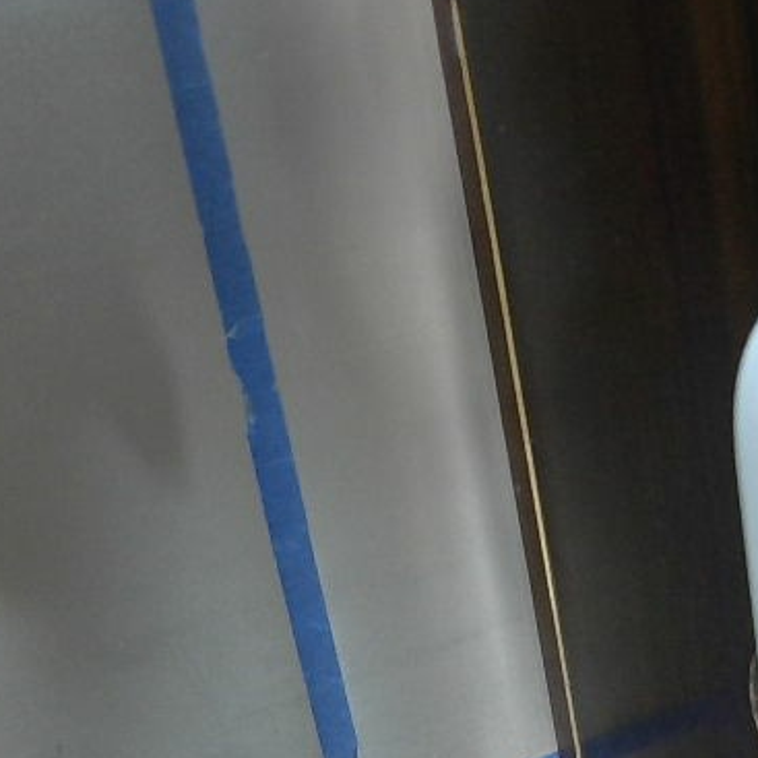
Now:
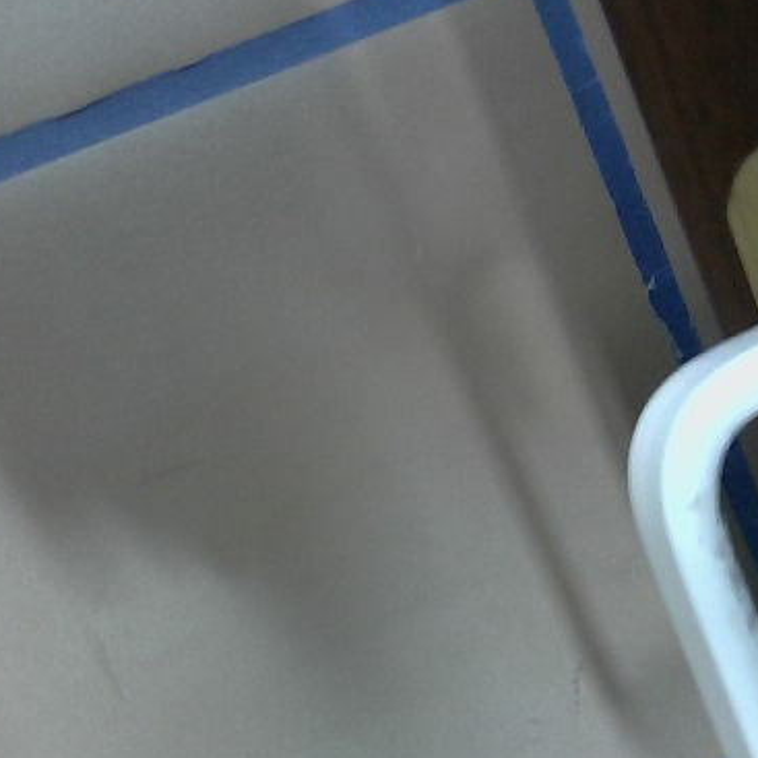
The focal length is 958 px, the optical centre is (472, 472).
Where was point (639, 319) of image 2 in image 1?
[210, 368]
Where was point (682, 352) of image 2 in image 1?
[258, 417]
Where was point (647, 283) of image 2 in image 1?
[227, 330]
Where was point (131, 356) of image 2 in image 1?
out of view
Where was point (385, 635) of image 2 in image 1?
out of view
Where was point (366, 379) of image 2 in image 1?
out of view
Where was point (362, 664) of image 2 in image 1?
out of view
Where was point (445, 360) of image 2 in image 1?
out of view
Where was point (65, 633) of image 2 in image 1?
out of view
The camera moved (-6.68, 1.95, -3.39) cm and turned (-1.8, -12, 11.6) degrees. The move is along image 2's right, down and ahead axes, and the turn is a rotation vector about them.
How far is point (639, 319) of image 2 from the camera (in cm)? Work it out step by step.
Same point in image 1: (210, 368)
Lens distortion: small
With the camera's turn undone = (210, 368) rotated by (1.8, 12, -11.6) degrees = (397, 375)
Parallax in x = 397 - 639 = -242 px
Pixels from centre = 397 - 472 = -75 px
Depth = (focal length * move right - pixels from centre * move ahead) / parallax = (958 * (-6.68) - (-75) * (-3.39)) / (-242) = (-6399.44 - 254.25) / (-242) = -6653.69 / (-242) = 27.5 cm
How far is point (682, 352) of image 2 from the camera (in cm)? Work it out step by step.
Same point in image 1: (258, 417)
Lens distortion: small
With the camera's turn undone = (258, 417) rotated by (1.8, 12, -11.6) degrees = (451, 412)
Parallax in x = 451 - 682 = -231 px
Pixels from centre = 451 - 472 = -21 px
Depth = (focal length * move right - pixels from centre * move ahead) / parallax = (958 * (-6.68) - (-21) * (-3.39)) / (-231) = (-6399.44 - 71.19) / (-231) = -6470.63 / (-231) = 28.0 cm
